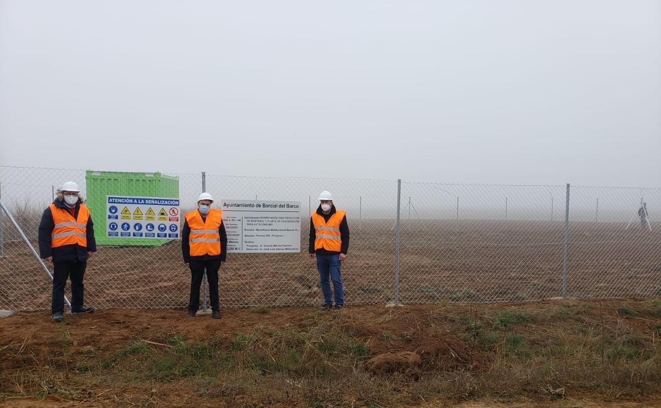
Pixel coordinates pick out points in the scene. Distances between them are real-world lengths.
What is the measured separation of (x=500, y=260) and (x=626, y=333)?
7.50 m

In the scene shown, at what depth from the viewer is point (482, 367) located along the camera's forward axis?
4719mm

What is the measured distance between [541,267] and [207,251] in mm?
10160

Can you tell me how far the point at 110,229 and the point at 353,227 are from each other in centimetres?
1964

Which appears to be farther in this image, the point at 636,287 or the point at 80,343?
the point at 636,287

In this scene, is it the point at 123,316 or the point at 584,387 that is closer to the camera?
the point at 584,387

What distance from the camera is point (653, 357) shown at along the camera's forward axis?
4773 mm

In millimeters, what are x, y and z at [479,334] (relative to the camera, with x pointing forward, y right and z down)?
(5527, 2042, 1788)

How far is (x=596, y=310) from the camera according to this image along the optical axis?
6.84 meters

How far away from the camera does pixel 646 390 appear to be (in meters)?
4.08

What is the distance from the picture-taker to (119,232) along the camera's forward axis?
20.3 ft

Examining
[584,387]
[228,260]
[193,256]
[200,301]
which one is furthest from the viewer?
[228,260]

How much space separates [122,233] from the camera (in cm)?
621

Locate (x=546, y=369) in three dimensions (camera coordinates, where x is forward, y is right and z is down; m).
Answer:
(4.44, 2.38, 1.82)

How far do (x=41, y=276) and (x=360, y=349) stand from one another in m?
8.11

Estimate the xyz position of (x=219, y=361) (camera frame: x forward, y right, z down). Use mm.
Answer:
(4613, -1269, 1802)

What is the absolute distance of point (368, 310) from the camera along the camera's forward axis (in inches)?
259

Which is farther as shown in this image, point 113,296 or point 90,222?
point 113,296

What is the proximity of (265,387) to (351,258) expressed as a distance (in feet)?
29.4

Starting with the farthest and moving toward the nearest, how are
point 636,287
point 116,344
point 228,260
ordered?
point 228,260 → point 636,287 → point 116,344

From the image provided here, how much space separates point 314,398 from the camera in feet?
12.0

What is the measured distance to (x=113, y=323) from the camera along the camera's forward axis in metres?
5.55

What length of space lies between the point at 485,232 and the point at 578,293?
1779 centimetres
